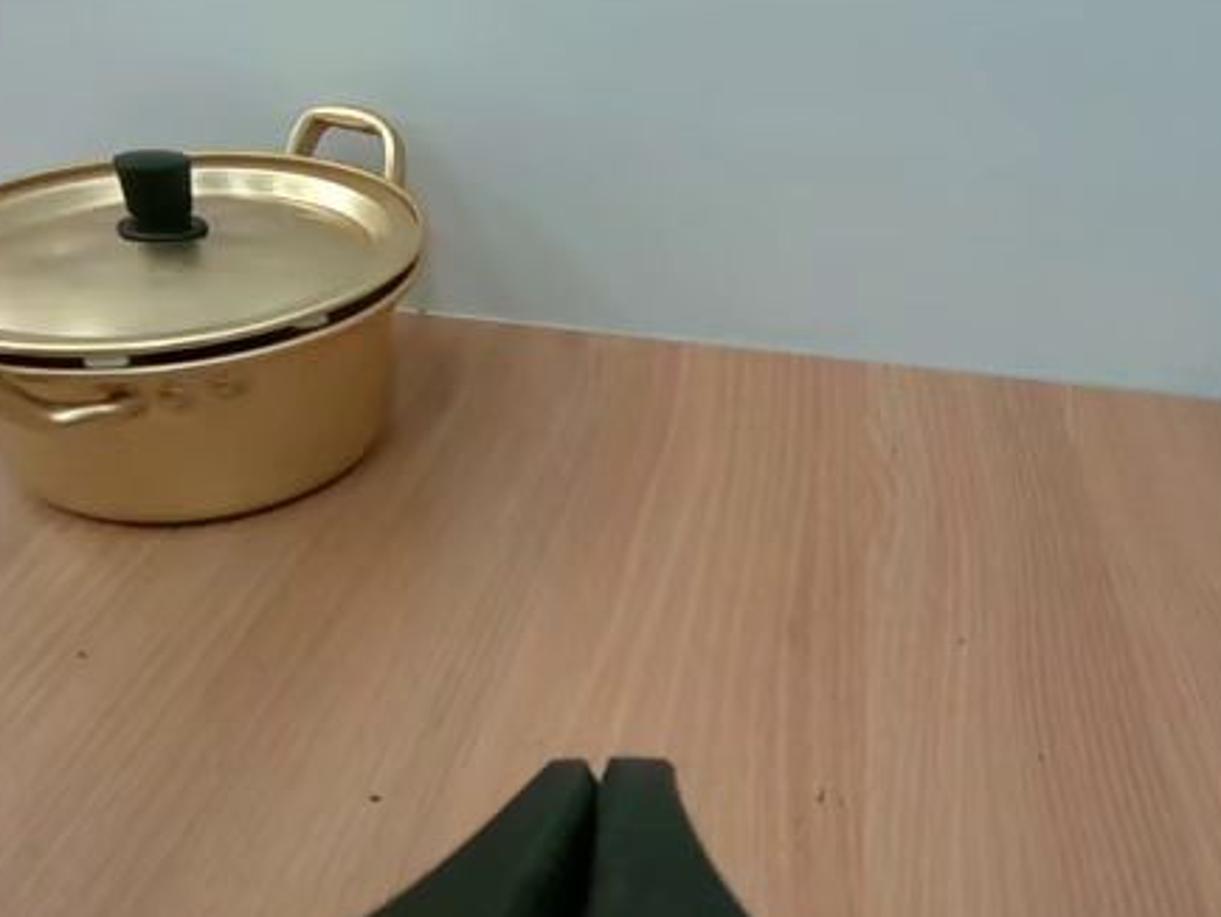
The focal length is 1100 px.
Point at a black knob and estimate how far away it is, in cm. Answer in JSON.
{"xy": [156, 175], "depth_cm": 34.4}
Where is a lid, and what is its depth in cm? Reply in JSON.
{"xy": [150, 251], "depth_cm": 34.6}
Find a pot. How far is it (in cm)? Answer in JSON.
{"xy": [156, 322], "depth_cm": 31.3}
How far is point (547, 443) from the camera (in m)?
0.41
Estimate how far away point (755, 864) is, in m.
0.26
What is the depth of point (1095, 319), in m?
0.47
